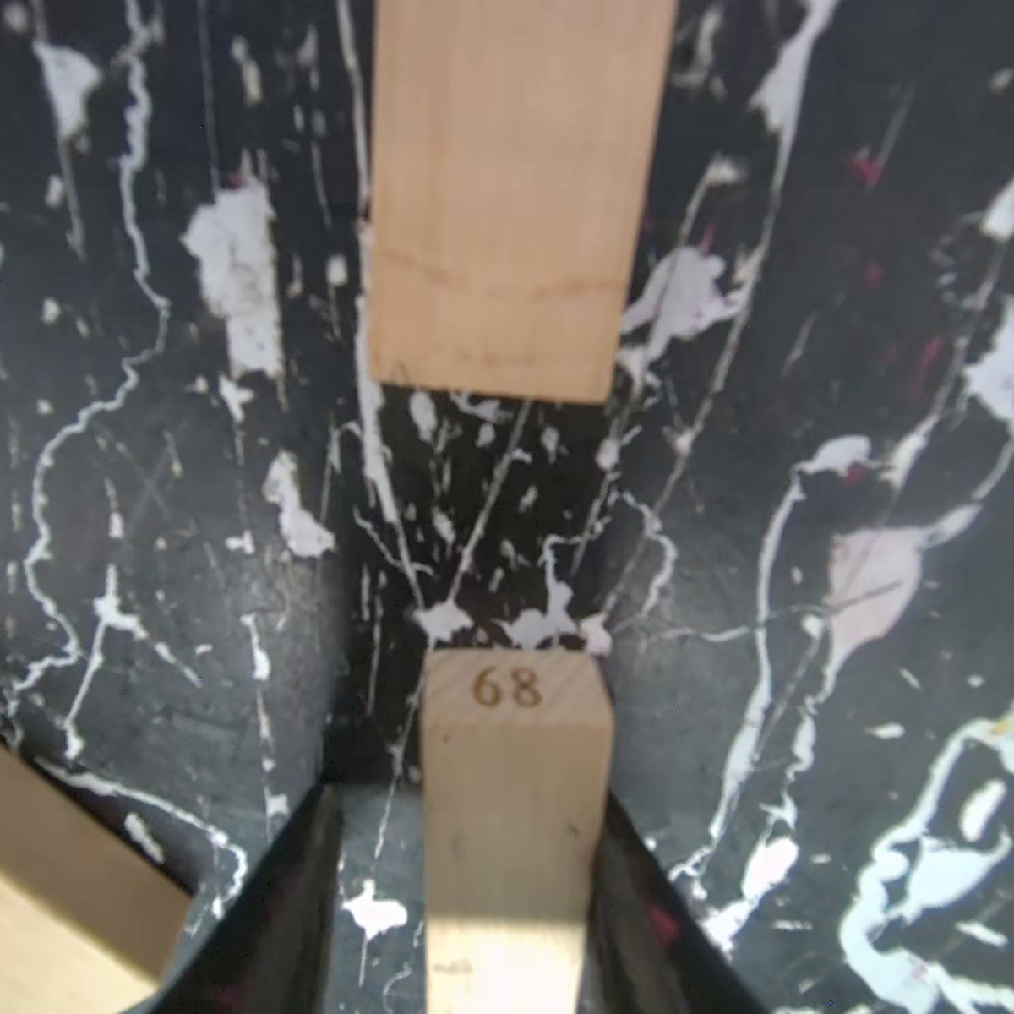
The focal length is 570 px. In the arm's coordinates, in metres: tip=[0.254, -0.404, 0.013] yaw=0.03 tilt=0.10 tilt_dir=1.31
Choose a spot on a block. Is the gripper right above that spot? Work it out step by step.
Block: pixel (514, 709)
Going straight down, the gripper lands at: (467, 818)
Error right in the picture: about 0.006 m
Error up in the picture: about 0.031 m
Picture right, in the arm's axes = (cos(yaw), sin(yaw)) = (cos(0.03), sin(0.03)) = (1.000, 0.030)
Picture up, in the arm's axes = (-sin(yaw), cos(yaw)) = (-0.030, 1.000)
Move = error right * picture right + error up * picture up = 0.006 * (1.000, 0.030) + 0.031 * (-0.030, 1.000) = (0.005, 0.031) m
New position = tip + move = (0.254, -0.404) + (0.005, 0.031) = (0.259, -0.373) m
Distance to move = sqrt(0.005^2 + 0.031^2) = 0.031 m
Lined up (within 0.02 m)? 0.031 >= 0.02, so no
